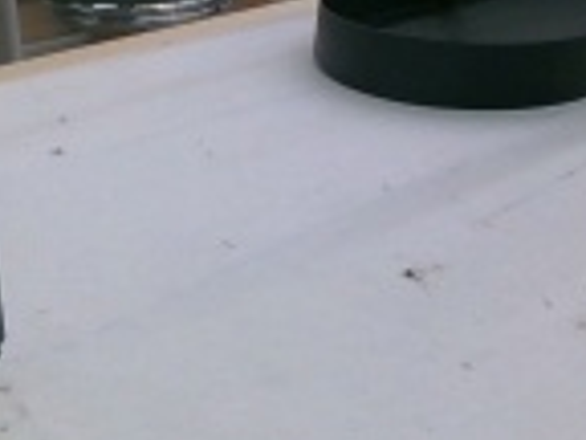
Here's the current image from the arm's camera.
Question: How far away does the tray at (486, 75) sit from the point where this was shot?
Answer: approximately 37.1 centimetres

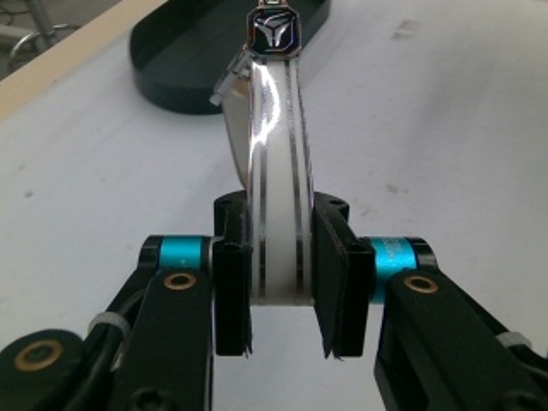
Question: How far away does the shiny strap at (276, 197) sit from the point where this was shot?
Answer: approximately 8.4 centimetres

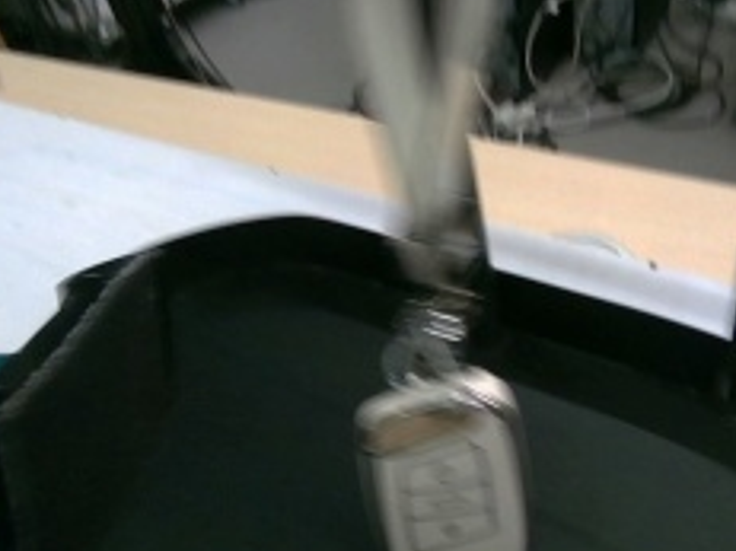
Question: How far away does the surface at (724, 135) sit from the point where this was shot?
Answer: approximately 140.0 centimetres

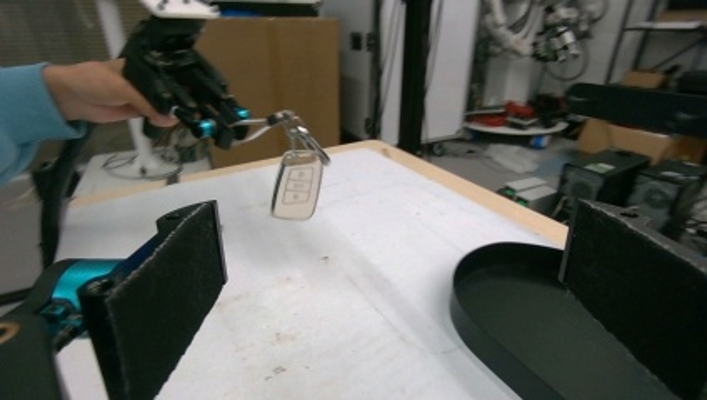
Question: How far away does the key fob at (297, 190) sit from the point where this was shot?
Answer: approximately 31.4 centimetres

